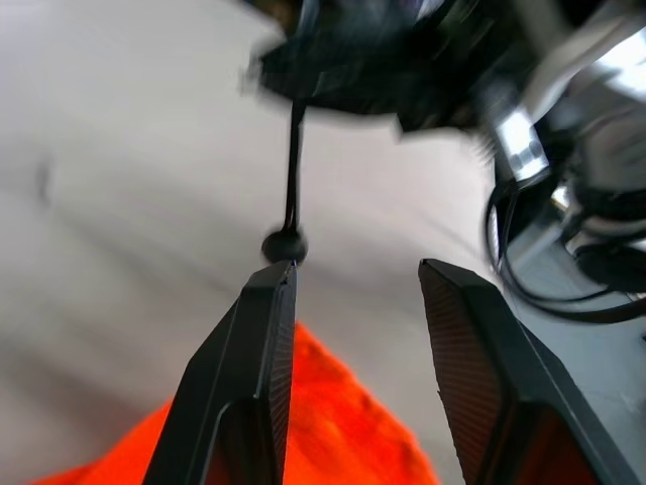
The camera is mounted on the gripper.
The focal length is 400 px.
Is the spot at 547,82 or is the spot at 336,432 the farther one from the camera?
the spot at 336,432
camera to the spot at 193,366 distance pls
6.4 cm
Between the spot at 393,446 and the spot at 504,336, which is further from where the shot was taken?
the spot at 393,446
hey which is further back, the spot at 594,199 or the spot at 554,85
the spot at 594,199
The spot at 393,446 to the spot at 547,82, how far?
20.5 cm
